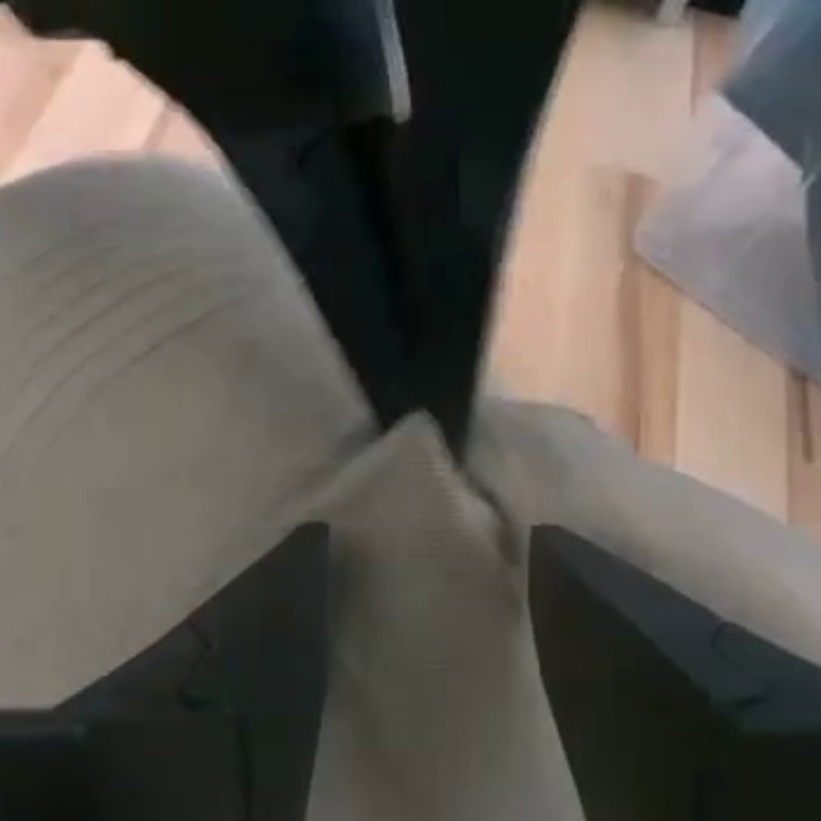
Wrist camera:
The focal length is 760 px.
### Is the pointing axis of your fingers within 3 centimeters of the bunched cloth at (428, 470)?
yes

